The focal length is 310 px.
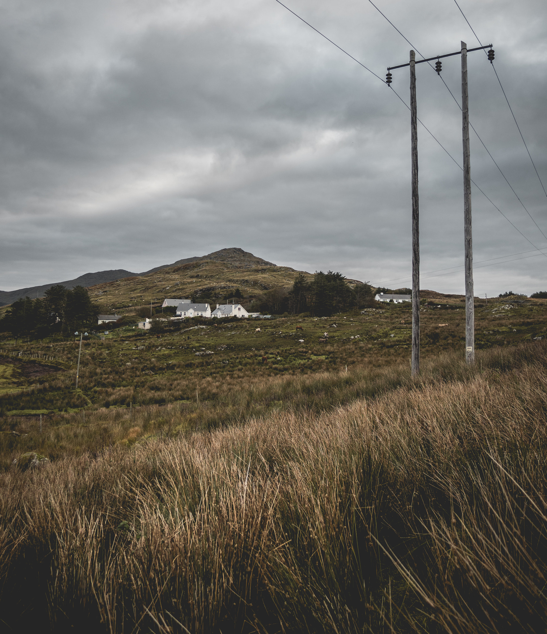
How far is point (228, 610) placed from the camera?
1.47 meters

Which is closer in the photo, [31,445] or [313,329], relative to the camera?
[31,445]

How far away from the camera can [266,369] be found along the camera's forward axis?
77.0 ft

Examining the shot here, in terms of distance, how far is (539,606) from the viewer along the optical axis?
3.67ft

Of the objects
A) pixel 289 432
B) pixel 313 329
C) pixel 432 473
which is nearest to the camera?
pixel 432 473

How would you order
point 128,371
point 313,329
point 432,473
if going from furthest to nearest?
1. point 313,329
2. point 128,371
3. point 432,473

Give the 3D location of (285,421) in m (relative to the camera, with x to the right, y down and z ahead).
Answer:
(0.20, 1.71, 5.05)

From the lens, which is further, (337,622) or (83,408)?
(83,408)

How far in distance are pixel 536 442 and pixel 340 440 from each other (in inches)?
60.3

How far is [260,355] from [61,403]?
15921mm

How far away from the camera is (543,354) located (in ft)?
23.9

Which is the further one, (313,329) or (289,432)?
(313,329)

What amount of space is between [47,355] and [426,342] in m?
44.8

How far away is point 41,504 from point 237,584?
2328 mm

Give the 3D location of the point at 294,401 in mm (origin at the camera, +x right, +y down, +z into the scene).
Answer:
(592, 2408, 8805)

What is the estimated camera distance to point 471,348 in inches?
376

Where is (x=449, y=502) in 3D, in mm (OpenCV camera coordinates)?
(1197, 1261, 2096)

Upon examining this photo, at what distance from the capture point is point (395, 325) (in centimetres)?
4012

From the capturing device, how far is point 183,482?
293cm

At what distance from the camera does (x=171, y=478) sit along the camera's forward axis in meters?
2.96

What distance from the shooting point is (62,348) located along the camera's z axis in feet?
161

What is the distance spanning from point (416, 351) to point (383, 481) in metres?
7.86

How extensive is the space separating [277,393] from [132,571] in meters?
9.21
